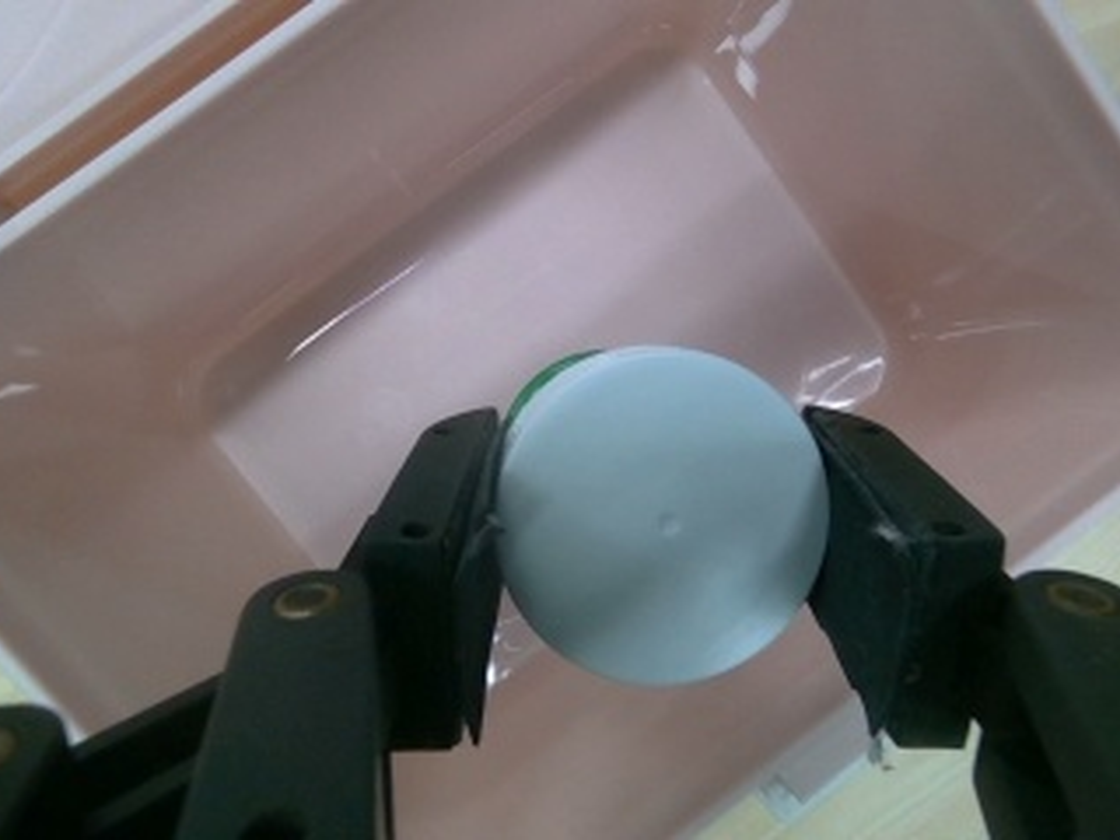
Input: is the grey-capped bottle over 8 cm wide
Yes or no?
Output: No.
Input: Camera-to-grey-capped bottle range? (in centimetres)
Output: Maybe 9.0 cm.
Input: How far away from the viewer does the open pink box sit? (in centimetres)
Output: It's roughly 17.2 cm from the lens.
